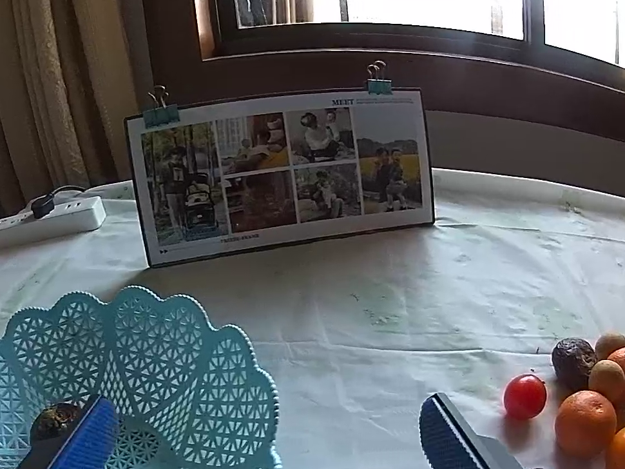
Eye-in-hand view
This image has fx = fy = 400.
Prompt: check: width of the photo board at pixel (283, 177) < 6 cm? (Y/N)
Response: N

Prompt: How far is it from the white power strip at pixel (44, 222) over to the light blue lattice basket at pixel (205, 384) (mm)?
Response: approx 370 mm

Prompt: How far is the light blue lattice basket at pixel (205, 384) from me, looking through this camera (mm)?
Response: The light blue lattice basket at pixel (205, 384) sits about 210 mm away.

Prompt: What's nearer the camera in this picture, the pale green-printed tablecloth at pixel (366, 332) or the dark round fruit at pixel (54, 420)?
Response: It's the dark round fruit.

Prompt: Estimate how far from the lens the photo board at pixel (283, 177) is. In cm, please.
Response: It's roughly 36.0 cm from the lens.

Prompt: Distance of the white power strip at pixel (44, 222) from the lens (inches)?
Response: Its depth is about 17.6 in.

